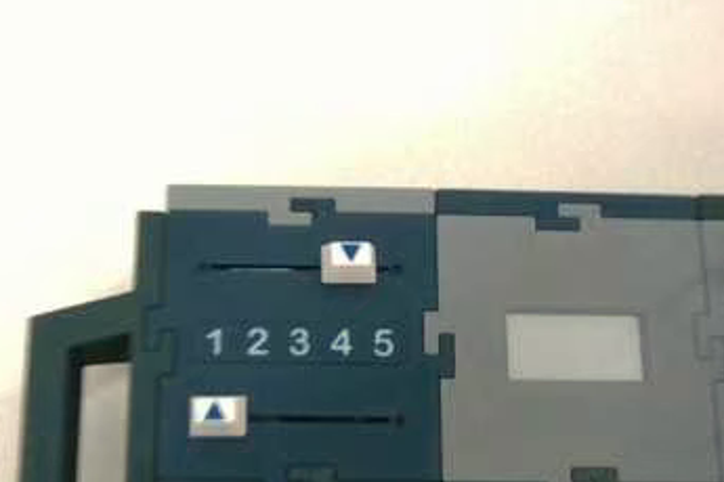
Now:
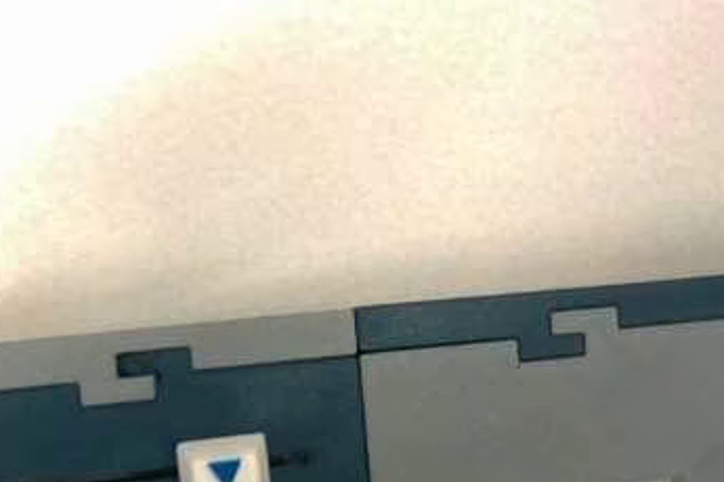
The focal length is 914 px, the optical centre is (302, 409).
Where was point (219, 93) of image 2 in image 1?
[357, 125]
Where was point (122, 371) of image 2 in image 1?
[293, 208]
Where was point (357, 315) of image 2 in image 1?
[437, 193]
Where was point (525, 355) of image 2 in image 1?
[540, 226]
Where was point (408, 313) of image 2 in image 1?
[467, 195]
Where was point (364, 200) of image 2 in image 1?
hidden
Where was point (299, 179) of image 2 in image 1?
[404, 180]
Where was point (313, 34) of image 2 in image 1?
[421, 96]
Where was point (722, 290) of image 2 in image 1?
[670, 201]
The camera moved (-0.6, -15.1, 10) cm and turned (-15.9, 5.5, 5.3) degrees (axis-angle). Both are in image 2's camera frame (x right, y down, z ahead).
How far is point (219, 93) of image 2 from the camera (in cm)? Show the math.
In image 1: (357, 125)
Lens distortion: small
With the camera's turn undone = (357, 125) rotated by (15.9, -5.5, -5.3) degrees = (227, -188)
Parallax in y = -188 - 93 = -281 px
Pixels from centre = -188 - 409 = -597 px
Depth = (focal length * move down - pixels from centre * move ahead) / parallax = (914 * (-15.1) - (-597) * 10) / (-281) = (-13801.4 - (-5970)) / (-281) = -7831.4 / (-281) = 27.9 cm
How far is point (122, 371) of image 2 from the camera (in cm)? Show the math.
In image 1: (293, 208)
Lens distortion: small
With the camera's turn undone = (293, 208) rotated by (15.9, -5.5, -5.3) degrees = (165, -79)
Parallax in y = -79 - 371 = -450 px
Pixels from centre = -79 - 409 = -488 px
Depth = (focal length * move down - pixels from centre * move ahead) / parallax = (914 * (-15.1) - (-488) * 10) / (-450) = (-13801.4 - (-4880)) / (-450) = -8921.4 / (-450) = 19.8 cm
